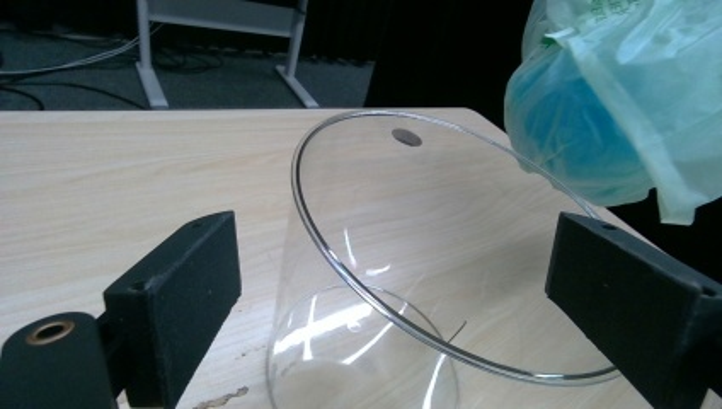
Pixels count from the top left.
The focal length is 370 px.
What is the Euclidean distance between the bag at (613, 109) and the spot at (407, 135)?
Answer: 126 mm
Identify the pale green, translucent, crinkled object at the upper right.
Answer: It is a plastic bag with something blue inside.
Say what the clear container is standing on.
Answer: A light wooden table
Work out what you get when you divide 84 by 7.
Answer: 84 divided by 7 is 12.
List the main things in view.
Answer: Clear container, plastic bag, table, black gripper fingers, white stand legs, cables
